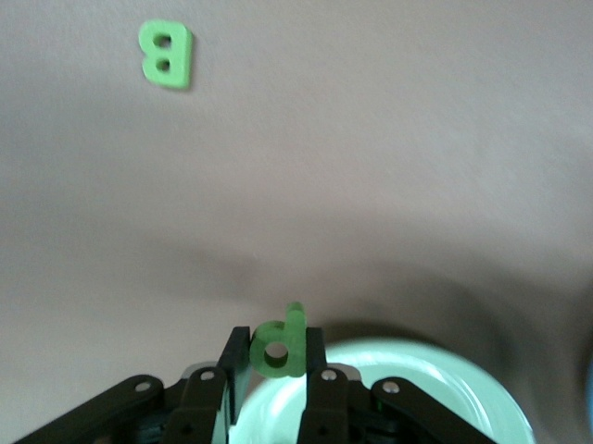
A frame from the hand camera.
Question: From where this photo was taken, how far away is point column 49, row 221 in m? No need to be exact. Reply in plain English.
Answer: Depth: 0.22 meters.

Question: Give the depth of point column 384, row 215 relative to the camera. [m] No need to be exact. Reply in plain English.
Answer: It's roughly 0.21 meters from the lens.

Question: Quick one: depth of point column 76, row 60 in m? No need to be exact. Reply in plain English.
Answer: Somewhere near 0.19 meters.

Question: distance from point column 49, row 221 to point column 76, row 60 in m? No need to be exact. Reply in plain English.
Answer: Roughly 0.10 meters in a straight line.

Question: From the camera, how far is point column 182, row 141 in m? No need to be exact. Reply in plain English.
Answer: It's roughly 0.20 meters from the lens.

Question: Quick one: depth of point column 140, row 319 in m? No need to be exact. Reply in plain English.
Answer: About 0.23 meters.

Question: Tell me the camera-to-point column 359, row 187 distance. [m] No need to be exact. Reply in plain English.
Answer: Its depth is about 0.21 meters.

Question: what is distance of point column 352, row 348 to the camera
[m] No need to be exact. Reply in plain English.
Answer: It's 0.20 meters away.

